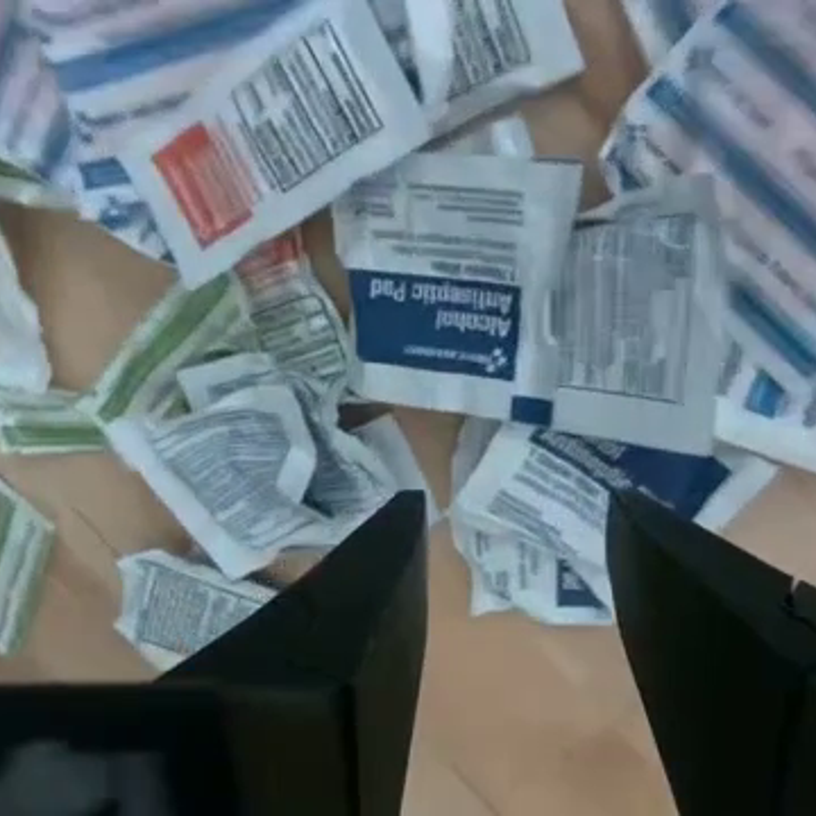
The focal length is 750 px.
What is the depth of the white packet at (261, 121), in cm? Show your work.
True span: about 3.1 cm
Opposite edges: (228, 70), (317, 209)
Span in pixels = sqrt((317 - 228)^2 + (209 - 70)^2) = 165 px
Depth = focal length * true span / span in pixels = 750 * 3.1 / 165 = 14.1 cm
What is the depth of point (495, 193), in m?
0.15
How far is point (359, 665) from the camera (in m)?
0.06
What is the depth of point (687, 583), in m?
0.08
